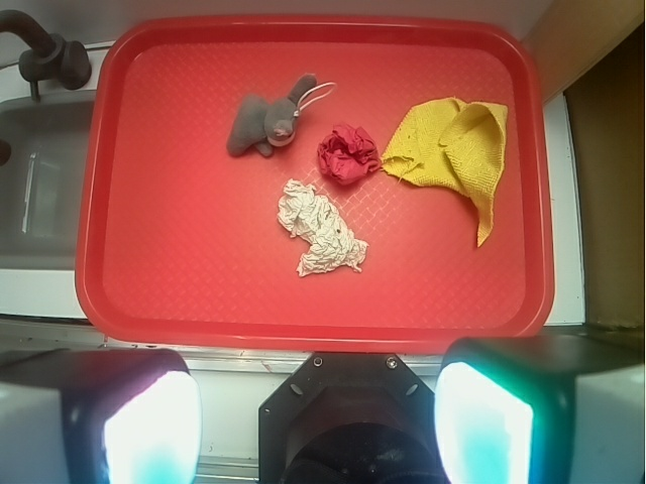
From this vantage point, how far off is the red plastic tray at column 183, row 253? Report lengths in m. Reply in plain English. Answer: Roughly 0.296 m from the viewpoint.
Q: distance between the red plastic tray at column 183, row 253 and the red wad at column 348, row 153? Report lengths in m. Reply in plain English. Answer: Approximately 0.168 m.
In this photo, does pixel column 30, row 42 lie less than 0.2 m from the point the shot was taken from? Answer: Nope
